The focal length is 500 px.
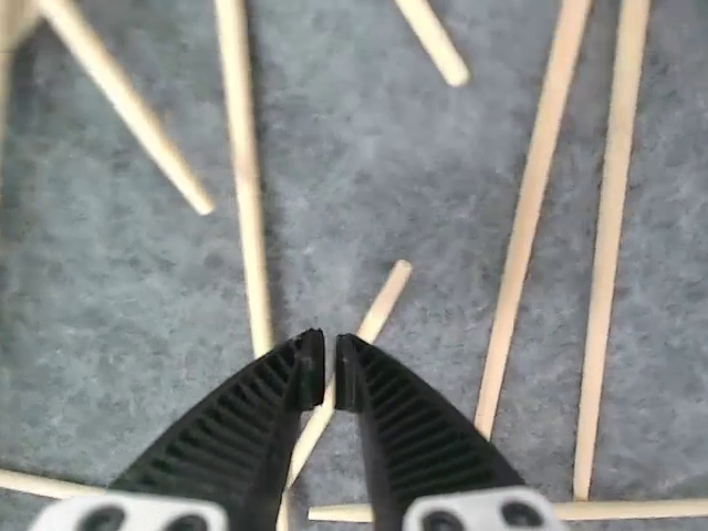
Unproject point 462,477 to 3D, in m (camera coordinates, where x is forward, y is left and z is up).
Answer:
(0.083, -0.016, -0.035)

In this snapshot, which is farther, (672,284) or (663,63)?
(672,284)

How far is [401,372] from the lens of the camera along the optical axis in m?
0.113

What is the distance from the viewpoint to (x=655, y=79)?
12.0 centimetres

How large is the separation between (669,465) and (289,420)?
0.144 metres

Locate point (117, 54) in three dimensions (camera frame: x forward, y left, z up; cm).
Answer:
(11.8, 5.8, 5.0)

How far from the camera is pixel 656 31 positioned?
11.6 centimetres

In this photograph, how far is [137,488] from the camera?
0.079 meters

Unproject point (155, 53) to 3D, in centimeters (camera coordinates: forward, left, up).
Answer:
(11.7, 4.9, 5.0)

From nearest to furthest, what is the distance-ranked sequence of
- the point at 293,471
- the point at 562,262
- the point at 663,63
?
the point at 663,63 → the point at 562,262 → the point at 293,471

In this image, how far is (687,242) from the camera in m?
0.138

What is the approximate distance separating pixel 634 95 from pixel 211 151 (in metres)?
0.103

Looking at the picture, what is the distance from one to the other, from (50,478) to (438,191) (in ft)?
0.549

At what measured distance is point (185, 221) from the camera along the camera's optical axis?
5.32 inches

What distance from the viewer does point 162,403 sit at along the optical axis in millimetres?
161

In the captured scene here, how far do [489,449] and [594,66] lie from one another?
9.1cm

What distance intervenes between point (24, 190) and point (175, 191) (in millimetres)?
40

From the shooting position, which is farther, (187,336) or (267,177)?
(187,336)

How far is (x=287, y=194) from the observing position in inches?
5.19

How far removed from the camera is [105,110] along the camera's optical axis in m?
0.123

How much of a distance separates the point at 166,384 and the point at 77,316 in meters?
0.033

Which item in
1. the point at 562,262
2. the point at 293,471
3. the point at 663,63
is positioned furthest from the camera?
the point at 293,471

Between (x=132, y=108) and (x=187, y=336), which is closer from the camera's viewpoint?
(x=132, y=108)
